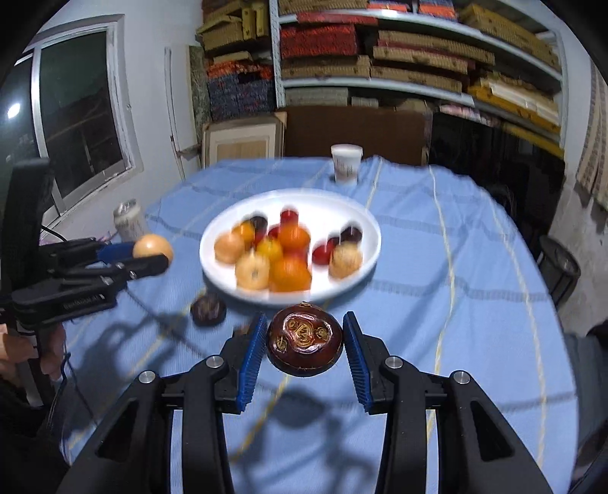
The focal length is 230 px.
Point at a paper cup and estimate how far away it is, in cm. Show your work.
Location: (347, 155)
Edges: (333, 163), (360, 163)
Size in pixels = 360 - 333 = 27 px
Real size ≈ 6.0 cm
Depth = focal length · real size / size in pixels = 230 · 6.0 / 27 = 51.1 cm
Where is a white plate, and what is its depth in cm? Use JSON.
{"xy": [326, 213], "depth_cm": 39.6}
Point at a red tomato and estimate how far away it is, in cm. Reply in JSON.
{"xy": [288, 215], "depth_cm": 36.8}
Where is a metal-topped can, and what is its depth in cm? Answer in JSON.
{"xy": [129, 222], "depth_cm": 33.1}
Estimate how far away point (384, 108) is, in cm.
106.1
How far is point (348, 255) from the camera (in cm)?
26.7
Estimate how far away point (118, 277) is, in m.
0.12
